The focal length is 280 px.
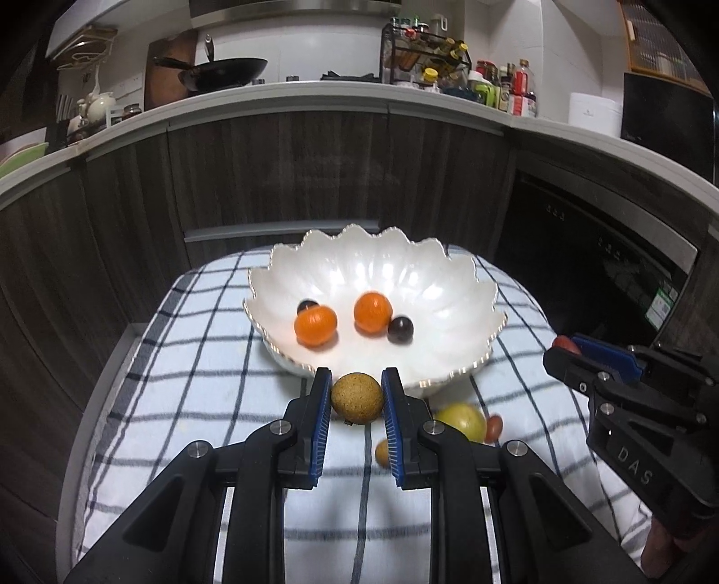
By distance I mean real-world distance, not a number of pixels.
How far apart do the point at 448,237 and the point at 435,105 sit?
0.413 meters

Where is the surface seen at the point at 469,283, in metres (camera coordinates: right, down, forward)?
(0.147, -0.030, 0.336)

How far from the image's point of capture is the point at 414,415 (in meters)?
0.085

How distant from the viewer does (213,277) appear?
1.307ft

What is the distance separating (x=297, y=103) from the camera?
53.2cm

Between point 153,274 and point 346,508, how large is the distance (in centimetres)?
92.3

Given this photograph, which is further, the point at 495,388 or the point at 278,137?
the point at 278,137

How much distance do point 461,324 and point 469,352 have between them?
0.201 feet

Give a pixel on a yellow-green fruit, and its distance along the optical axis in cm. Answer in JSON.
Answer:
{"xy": [463, 420], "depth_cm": 18.9}

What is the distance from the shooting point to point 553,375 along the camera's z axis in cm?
12.8

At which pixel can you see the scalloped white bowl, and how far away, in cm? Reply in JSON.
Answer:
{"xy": [450, 288], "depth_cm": 35.7}

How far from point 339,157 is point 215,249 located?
17.54 inches

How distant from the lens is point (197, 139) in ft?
1.755

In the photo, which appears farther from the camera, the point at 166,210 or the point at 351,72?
the point at 351,72

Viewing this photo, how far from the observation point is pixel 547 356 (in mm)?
133

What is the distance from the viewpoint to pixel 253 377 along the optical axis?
26.3cm

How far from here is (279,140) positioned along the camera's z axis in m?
0.586

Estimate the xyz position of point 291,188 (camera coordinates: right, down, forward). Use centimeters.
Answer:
(-17.1, -31.0, 67.2)

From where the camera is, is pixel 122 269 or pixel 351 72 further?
pixel 351 72
